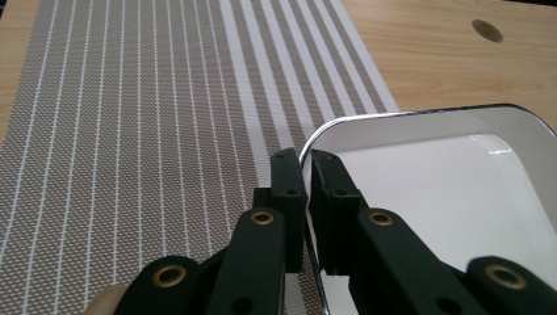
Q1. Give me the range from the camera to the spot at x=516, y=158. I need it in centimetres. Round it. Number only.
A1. 17

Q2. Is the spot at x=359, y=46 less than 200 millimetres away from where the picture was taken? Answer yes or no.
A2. No.

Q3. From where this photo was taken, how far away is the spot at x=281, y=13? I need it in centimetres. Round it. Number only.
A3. 30

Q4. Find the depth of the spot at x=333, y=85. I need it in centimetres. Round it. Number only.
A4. 26

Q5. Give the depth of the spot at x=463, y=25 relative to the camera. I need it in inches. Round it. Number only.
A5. 15

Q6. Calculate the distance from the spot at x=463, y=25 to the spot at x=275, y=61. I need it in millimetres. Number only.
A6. 304

